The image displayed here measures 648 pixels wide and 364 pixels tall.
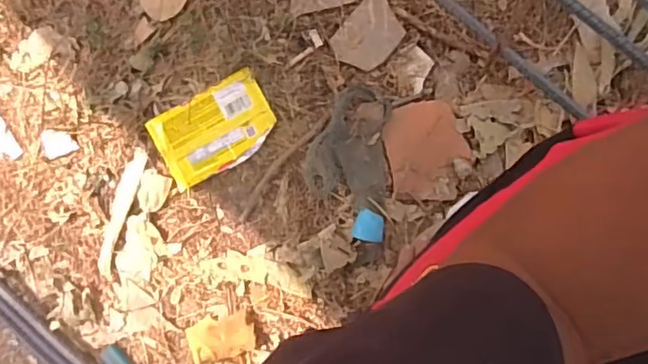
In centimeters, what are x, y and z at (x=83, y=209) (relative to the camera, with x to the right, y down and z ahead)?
(-30.1, 3.4, 73.7)

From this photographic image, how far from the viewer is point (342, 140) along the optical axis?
67.9 cm

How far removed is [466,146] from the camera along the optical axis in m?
0.661

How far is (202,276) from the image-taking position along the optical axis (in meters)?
0.713

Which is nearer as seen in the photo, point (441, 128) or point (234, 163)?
point (441, 128)

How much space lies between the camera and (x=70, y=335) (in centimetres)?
72.5

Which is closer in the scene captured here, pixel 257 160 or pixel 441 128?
pixel 441 128

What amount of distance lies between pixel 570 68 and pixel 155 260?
530 millimetres

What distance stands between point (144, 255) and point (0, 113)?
26.8cm

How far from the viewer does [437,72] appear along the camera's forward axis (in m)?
0.676

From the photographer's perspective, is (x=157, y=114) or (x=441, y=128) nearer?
(x=441, y=128)

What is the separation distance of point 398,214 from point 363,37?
20.9cm

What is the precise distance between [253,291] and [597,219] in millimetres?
514

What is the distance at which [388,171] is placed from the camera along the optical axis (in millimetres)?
677

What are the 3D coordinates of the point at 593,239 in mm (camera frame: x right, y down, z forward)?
(111, 24, 243)

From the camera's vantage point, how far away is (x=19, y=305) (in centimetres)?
73.9

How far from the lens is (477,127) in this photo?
0.660 m

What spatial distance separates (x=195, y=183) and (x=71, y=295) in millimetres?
211

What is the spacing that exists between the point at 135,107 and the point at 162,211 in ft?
0.435

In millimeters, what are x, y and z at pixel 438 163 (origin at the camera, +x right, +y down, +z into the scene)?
(128, -20, 661)

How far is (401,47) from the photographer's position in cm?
67.9
